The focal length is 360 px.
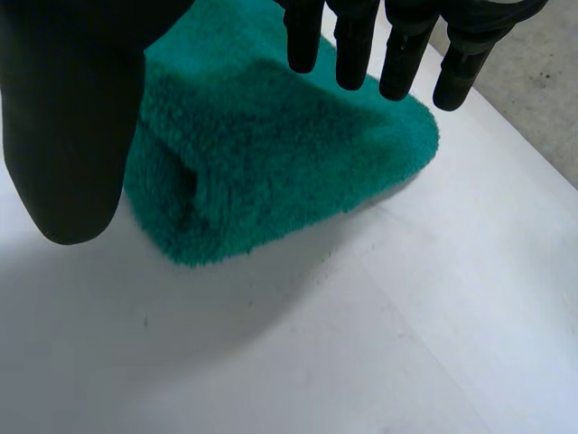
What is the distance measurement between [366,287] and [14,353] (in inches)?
5.14

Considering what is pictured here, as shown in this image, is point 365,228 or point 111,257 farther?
point 365,228

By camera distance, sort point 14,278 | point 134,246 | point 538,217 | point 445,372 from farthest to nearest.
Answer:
point 538,217
point 445,372
point 134,246
point 14,278

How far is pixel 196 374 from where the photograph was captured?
108mm

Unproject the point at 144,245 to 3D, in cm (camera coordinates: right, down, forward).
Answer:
(-4.9, 1.1, 12.3)

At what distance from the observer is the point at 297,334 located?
133mm

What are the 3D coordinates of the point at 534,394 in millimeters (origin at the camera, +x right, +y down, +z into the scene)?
(128, 93, 182)

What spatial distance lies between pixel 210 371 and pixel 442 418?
99 mm

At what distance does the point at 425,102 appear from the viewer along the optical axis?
1.234ft

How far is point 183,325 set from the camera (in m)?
0.12

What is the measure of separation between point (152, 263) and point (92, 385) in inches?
1.57

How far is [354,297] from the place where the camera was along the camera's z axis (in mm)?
158

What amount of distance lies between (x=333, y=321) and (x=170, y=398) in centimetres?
6.9

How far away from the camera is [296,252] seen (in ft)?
0.51

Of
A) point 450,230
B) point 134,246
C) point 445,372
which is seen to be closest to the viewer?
point 134,246

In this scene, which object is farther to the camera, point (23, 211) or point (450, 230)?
point (450, 230)

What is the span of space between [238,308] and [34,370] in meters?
0.06

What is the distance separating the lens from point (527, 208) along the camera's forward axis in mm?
351

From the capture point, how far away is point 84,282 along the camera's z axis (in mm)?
108

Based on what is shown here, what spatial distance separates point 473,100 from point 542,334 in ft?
1.32

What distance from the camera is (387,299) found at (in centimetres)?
16.8

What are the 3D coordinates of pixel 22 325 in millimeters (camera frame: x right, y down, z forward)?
(-71, 30, 94)

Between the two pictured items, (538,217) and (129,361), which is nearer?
(129,361)
